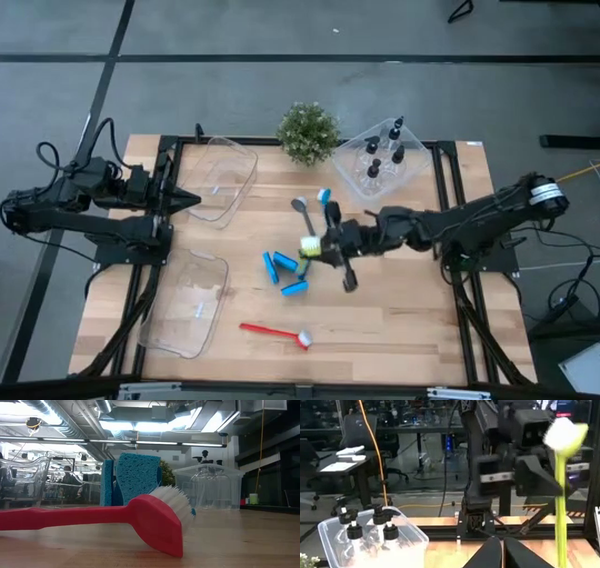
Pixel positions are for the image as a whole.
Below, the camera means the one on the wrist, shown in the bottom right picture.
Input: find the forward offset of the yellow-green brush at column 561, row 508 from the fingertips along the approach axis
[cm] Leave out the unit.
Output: 21.4
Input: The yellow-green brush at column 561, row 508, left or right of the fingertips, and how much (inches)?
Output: right 3.7
